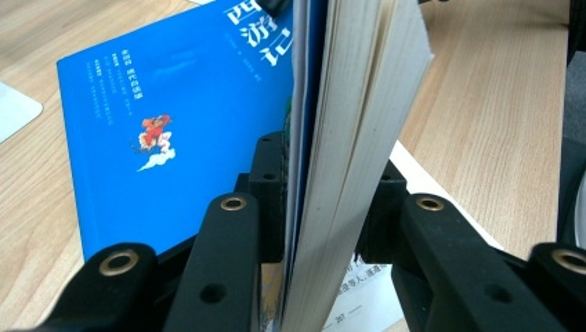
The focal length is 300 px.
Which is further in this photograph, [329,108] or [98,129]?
[98,129]

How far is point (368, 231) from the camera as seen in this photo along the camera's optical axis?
85 mm

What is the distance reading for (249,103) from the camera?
16.6 centimetres

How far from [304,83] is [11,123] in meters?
0.258

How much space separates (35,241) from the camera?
0.166m

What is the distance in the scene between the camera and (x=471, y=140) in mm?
199

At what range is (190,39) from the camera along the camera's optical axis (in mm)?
203

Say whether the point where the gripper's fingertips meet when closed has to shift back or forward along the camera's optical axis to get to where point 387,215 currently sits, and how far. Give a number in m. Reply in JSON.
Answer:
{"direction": "back", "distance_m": 0.028}

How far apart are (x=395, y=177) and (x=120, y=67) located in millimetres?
195

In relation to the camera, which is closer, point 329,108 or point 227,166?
point 329,108

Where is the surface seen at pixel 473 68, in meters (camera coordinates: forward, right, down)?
(0.239, 0.145, -0.079)

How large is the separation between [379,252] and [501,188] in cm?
13.6

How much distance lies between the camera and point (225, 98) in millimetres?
171

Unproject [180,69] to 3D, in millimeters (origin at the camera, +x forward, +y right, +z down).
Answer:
(189, -71, -61)

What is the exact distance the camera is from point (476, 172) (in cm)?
18.6

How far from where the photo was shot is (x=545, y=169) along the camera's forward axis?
18.6 cm

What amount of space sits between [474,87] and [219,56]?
18.9 centimetres

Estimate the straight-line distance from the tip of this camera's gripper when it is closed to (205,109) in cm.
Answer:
8.9

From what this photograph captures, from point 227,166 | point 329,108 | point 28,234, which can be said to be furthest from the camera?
point 28,234

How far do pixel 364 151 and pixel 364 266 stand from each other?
108 millimetres

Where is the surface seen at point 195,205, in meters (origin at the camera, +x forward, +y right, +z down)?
(0.134, -0.044, 0.018)

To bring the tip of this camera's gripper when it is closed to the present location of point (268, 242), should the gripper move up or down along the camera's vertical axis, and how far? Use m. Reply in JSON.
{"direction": "down", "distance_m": 0.019}

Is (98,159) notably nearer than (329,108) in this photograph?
No

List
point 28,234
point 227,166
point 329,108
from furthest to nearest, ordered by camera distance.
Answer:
1. point 28,234
2. point 227,166
3. point 329,108

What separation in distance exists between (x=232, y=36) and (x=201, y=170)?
0.330 ft

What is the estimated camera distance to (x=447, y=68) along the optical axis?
240 millimetres

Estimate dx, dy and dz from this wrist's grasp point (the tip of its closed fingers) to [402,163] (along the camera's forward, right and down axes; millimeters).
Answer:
(78, 60, -3)
